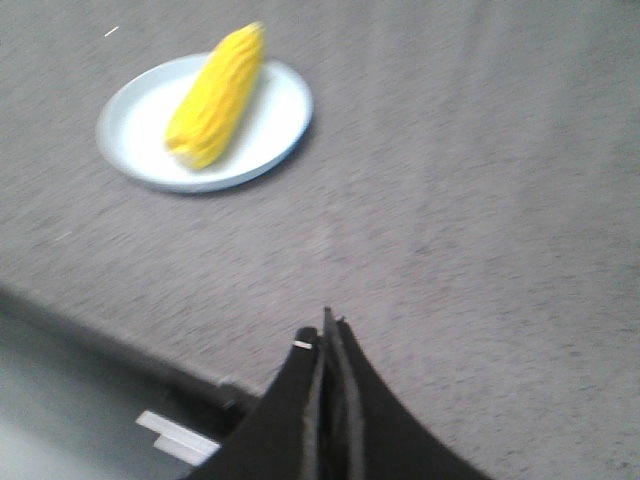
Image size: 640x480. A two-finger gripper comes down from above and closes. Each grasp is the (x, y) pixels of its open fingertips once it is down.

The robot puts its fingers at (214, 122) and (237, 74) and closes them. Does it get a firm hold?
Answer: No

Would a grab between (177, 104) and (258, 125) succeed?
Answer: Yes

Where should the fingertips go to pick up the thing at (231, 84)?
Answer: [[194, 72], [279, 85]]

